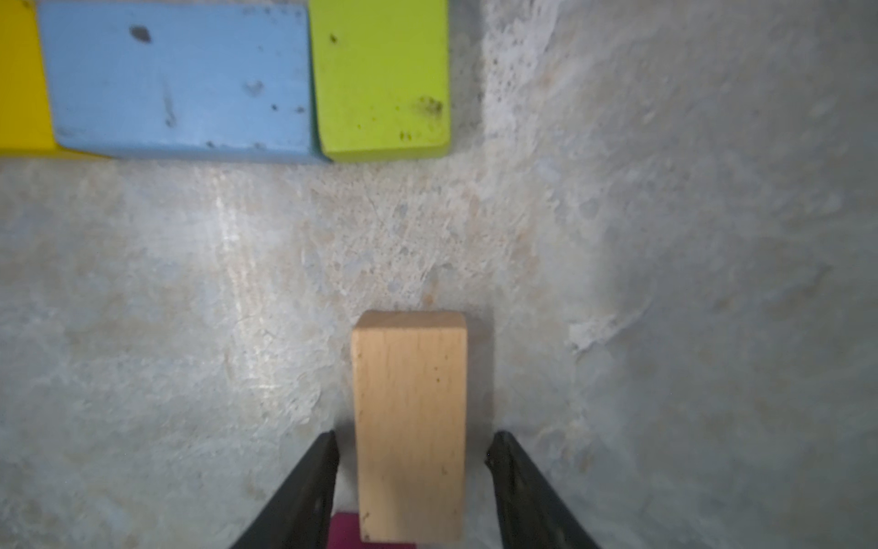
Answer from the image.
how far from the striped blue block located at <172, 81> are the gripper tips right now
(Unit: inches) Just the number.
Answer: 4.4
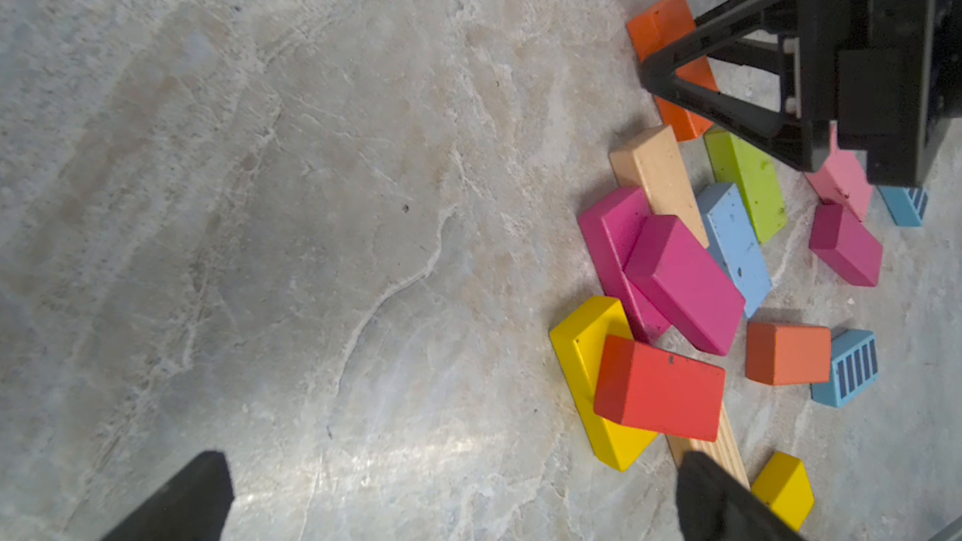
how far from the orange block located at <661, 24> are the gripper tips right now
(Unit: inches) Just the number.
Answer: 7.8
